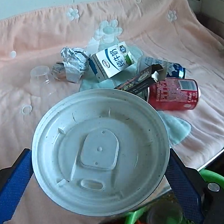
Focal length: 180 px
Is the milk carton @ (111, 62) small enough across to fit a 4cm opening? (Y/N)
N
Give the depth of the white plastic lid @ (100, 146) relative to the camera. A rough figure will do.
The white plastic lid @ (100, 146) is at a depth of 12cm.
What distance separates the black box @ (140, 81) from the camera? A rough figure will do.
The camera's distance to the black box @ (140, 81) comes out to 30cm.
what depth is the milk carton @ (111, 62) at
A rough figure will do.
The milk carton @ (111, 62) lies at roughly 39cm from the camera.
